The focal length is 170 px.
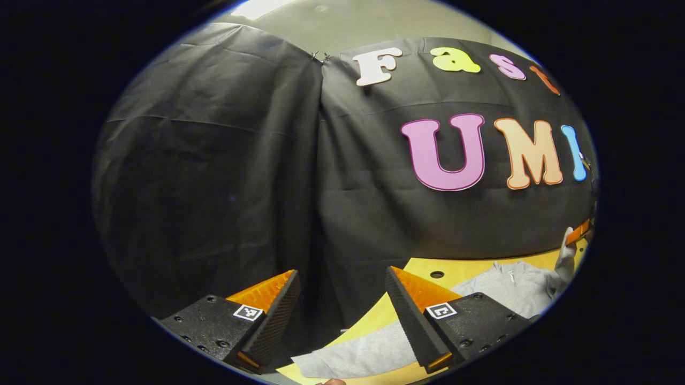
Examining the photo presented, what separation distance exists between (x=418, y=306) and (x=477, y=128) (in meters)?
0.665

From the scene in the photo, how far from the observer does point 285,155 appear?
0.539 metres

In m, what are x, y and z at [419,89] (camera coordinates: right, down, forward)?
(0.321, -0.501, 0.534)

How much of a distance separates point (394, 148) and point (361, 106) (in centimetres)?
27.5

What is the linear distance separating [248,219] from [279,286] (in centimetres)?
37.0

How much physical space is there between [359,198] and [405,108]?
479 millimetres

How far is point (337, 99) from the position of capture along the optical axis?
28.05 inches

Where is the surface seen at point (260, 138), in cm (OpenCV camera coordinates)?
(-25.2, -19.4, 45.3)

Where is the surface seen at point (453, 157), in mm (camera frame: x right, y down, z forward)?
(402, -155, 516)

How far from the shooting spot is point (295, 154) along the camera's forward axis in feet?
1.928

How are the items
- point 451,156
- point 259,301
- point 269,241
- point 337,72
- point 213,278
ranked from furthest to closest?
point 337,72
point 451,156
point 269,241
point 213,278
point 259,301

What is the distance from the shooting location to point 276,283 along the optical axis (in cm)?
10.8

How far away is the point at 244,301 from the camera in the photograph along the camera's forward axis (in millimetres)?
75

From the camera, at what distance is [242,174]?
0.409 meters

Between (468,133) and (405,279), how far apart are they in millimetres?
621

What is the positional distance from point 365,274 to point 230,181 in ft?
2.314

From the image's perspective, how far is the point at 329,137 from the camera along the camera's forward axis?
29.49 inches

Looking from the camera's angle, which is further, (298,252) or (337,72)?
(337,72)

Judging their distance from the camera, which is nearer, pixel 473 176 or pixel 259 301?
pixel 259 301

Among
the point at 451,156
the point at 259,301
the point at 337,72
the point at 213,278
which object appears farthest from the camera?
the point at 337,72

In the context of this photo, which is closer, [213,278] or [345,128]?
[213,278]

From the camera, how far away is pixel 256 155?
0.445 m

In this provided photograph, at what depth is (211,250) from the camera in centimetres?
30.6
